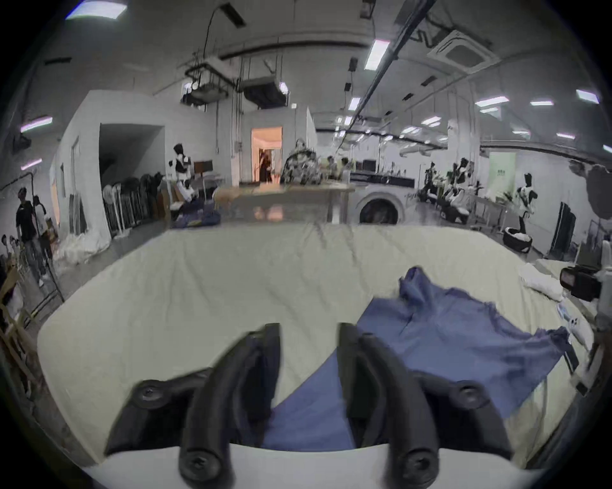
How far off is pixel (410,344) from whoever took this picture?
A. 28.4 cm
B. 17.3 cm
A. 28.4 cm
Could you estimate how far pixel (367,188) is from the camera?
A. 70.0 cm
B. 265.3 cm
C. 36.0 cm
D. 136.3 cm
D. 136.3 cm
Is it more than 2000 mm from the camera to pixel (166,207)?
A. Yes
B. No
A. Yes
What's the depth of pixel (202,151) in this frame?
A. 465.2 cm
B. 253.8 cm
A. 465.2 cm
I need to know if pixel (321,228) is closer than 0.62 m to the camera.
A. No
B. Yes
A. No
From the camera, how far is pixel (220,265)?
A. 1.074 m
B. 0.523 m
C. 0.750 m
B. 0.523 m
